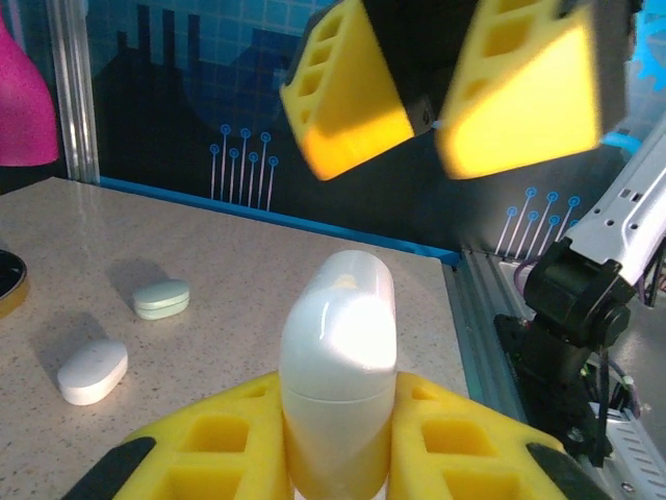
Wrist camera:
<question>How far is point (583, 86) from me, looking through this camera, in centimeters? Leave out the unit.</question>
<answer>8.9</answer>
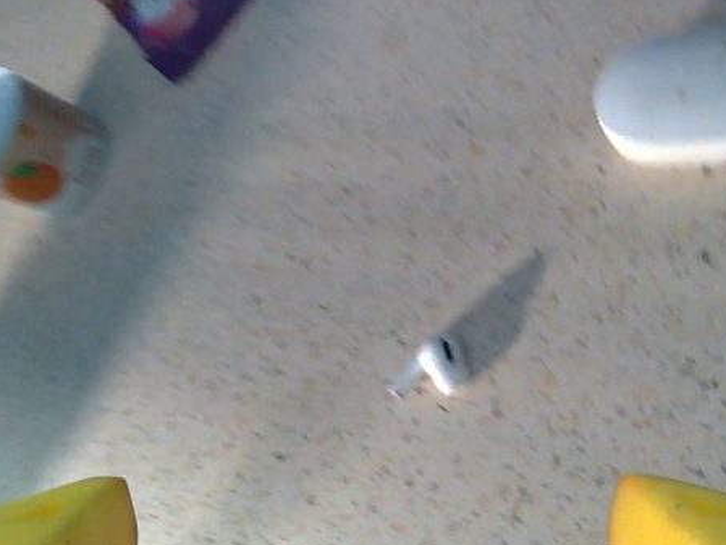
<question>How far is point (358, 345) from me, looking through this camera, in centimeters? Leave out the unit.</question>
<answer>26.6</answer>
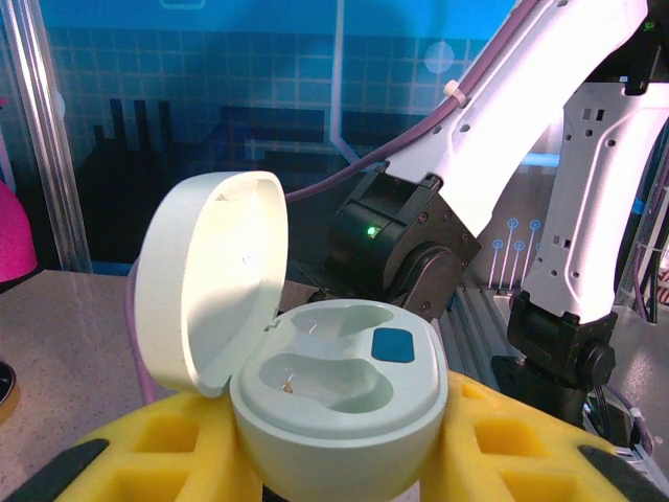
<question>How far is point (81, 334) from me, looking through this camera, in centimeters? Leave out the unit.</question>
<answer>55.8</answer>
